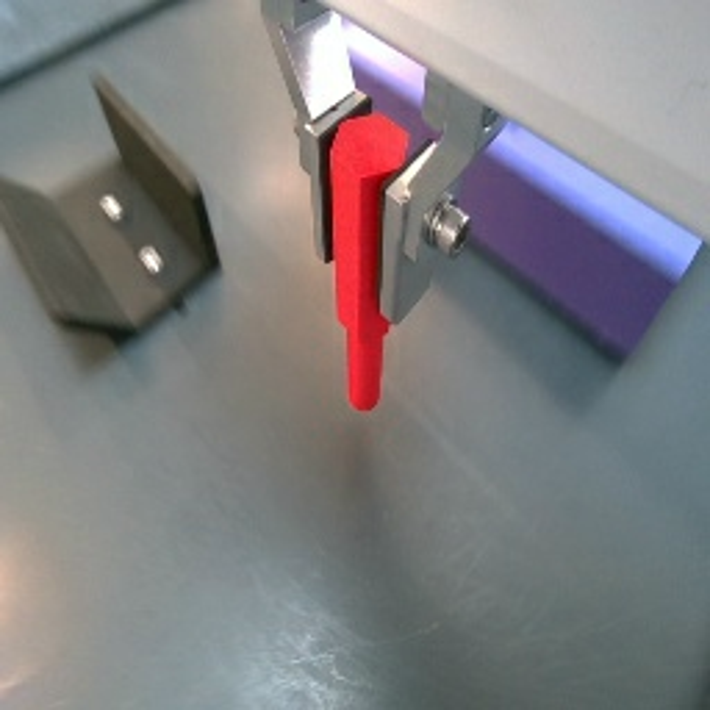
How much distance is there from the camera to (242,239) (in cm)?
27.5

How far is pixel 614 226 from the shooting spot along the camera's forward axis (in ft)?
0.648

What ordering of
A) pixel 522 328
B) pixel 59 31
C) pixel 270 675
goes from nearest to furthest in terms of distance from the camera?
pixel 270 675 → pixel 522 328 → pixel 59 31

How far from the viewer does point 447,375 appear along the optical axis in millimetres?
227

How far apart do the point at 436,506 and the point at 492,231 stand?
12.6 cm

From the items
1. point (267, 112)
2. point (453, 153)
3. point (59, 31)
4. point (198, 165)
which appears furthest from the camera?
point (59, 31)

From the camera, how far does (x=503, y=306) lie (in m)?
0.247

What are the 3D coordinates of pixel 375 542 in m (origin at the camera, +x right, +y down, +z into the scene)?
(0.013, 0.062, 0.190)

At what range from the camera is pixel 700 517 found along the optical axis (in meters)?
0.191

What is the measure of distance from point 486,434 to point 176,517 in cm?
14.9

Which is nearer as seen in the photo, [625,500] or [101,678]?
[101,678]

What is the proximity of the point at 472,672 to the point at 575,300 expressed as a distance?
5.85 inches

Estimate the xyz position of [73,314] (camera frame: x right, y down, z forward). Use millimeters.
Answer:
(-133, -15, 209)

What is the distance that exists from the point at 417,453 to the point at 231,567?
0.304ft

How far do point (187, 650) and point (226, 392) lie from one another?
9.1 cm

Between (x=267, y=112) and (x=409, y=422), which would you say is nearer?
(x=409, y=422)

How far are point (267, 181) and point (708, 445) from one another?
0.906 ft

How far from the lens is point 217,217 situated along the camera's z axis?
28.5cm

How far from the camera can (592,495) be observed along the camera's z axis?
0.197 metres

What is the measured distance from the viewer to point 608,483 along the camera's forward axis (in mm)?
199

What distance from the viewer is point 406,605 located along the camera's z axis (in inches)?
7.00

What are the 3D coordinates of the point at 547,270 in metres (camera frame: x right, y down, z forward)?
(0.109, -0.034, 0.234)

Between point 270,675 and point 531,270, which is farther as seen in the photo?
point 531,270
